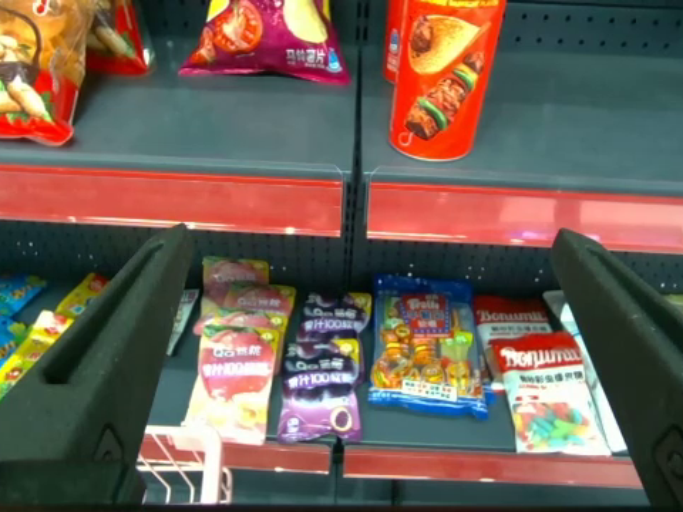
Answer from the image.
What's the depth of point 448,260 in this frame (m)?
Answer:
Roughly 0.775 m.
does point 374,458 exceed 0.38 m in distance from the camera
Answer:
Yes.
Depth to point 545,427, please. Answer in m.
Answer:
It's roughly 0.618 m from the lens.
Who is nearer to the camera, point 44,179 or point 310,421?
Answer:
Looks like point 44,179.
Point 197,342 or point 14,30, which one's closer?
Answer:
Pretty sure it's point 14,30.
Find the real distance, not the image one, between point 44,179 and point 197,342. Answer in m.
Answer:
Somewhere around 0.413 m.
